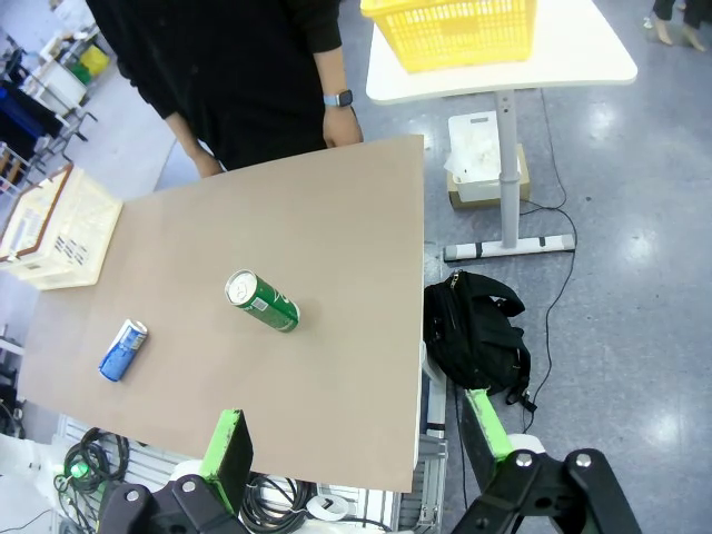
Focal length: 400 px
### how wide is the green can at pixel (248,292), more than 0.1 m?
No.

